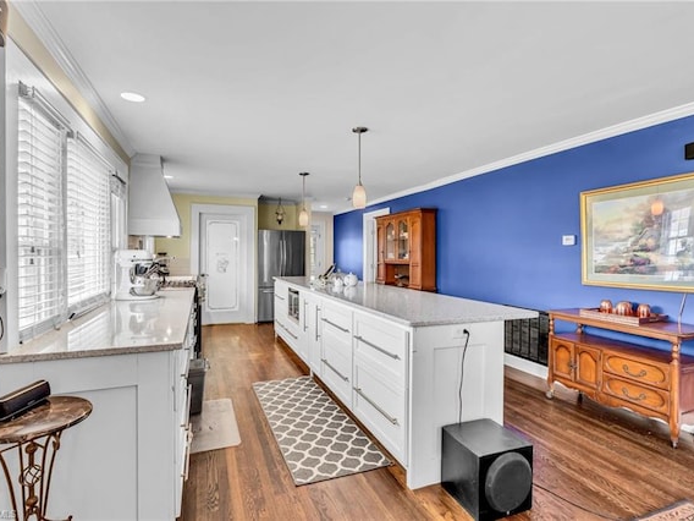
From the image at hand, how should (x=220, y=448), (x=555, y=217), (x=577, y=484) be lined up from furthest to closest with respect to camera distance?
(x=555, y=217), (x=220, y=448), (x=577, y=484)

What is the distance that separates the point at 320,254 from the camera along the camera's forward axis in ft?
34.4

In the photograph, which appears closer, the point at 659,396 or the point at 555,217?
the point at 659,396

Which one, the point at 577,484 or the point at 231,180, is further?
the point at 231,180

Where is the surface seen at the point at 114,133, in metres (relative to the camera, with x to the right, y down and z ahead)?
(-1.97, -1.07, 3.40)

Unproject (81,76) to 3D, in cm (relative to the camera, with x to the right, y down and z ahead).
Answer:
(-158, -109, 239)

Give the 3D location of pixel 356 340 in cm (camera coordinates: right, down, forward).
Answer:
(7, 57, 284)

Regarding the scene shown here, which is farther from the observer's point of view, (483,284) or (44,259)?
(483,284)

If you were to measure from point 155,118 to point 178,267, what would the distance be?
4031 millimetres

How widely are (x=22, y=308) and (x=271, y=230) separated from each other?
18.7 ft

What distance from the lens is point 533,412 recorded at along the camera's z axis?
3.20 m

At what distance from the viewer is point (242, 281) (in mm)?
7196

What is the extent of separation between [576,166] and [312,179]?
333cm

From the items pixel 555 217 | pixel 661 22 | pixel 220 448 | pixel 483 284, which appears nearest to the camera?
pixel 661 22

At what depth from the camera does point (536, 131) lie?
3.44 metres

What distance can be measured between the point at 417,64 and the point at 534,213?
261 cm

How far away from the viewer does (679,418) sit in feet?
8.41

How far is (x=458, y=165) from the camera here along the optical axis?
189 inches

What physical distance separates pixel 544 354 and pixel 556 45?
2964 mm

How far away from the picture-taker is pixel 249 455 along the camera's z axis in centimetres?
255

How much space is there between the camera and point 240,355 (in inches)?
196

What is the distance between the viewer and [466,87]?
2.53 m

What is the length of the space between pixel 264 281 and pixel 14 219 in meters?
5.62
